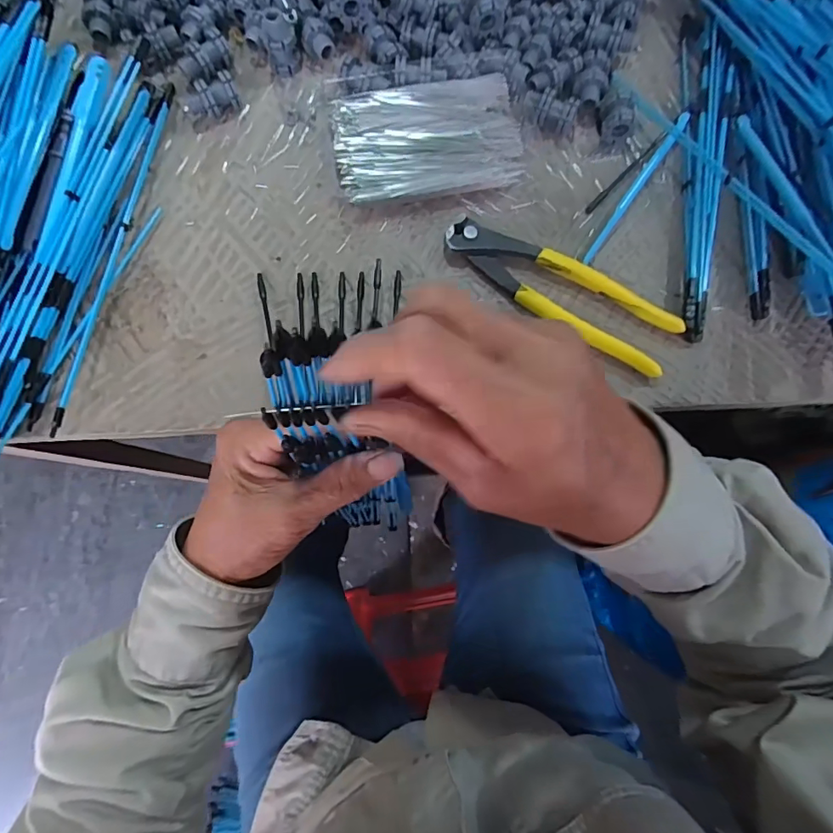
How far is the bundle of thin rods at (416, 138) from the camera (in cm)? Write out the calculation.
Edges: (333, 152), (519, 126)
True span across the view ≈ 13.4 cm
Span in pixels = √((519 − 333)² + (152 − 126)²) = 188 px
Focal length ≈ 490 px
Depth = focal length × true span / span in pixels = 490 × 13.4 / 188 = 34.9 cm
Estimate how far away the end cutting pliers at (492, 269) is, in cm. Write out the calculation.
Edges: (443, 243), (659, 364)
True span across the view ≈ 16.6 cm
Span in pixels = √((659 − 443)² + (364 − 243)²) = 248 px
Depth = focal length × true span / span in pixels = 490 × 16.6 / 248 = 32.8 cm
